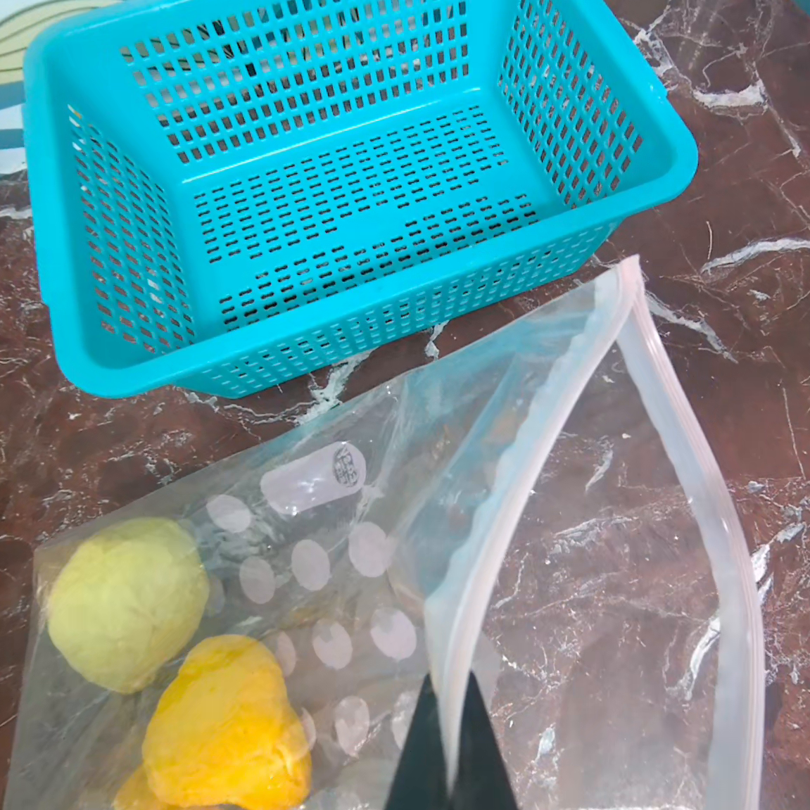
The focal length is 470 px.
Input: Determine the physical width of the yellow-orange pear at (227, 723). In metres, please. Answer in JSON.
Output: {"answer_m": 0.074}
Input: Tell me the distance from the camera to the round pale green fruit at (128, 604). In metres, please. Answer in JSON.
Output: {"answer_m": 0.245}
